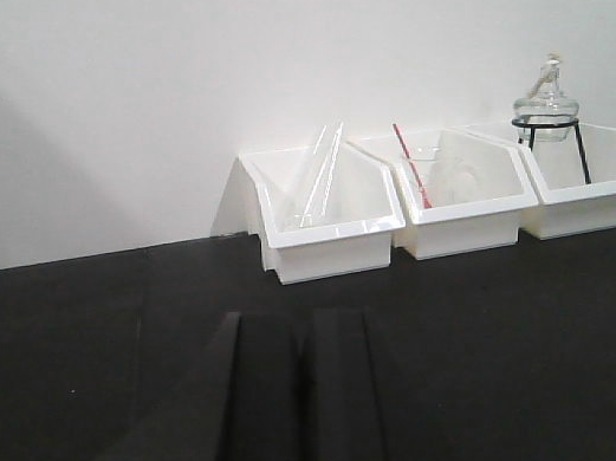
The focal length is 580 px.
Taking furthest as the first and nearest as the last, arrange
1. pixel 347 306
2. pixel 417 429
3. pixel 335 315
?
pixel 347 306 > pixel 335 315 > pixel 417 429

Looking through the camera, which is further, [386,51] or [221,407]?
[386,51]

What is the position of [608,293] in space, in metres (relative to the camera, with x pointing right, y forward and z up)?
(0.287, 0.569, -0.060)

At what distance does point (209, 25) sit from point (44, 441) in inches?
20.61

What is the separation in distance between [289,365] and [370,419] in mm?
18

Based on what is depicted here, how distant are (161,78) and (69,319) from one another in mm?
325

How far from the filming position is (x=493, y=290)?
594 mm

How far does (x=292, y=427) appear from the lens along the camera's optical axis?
3.32 inches

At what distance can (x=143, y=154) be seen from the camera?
2.530 ft

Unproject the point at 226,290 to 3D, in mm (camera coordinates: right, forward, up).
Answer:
(-90, 649, -66)

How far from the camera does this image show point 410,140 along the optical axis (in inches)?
33.52

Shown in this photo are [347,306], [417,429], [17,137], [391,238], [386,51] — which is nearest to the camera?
[417,429]

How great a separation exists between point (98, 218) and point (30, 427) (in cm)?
38.2

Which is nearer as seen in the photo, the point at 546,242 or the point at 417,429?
the point at 417,429

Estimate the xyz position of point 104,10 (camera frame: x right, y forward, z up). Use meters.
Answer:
(-0.250, 0.706, 0.271)

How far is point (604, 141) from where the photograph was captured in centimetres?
75.8

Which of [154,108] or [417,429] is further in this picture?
[154,108]

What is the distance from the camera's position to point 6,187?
74.3 cm

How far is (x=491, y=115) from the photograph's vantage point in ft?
2.877

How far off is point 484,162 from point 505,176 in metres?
0.050

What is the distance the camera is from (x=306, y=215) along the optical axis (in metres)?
0.780

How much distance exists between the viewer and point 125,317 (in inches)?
23.81

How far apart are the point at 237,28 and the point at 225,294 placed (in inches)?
13.85
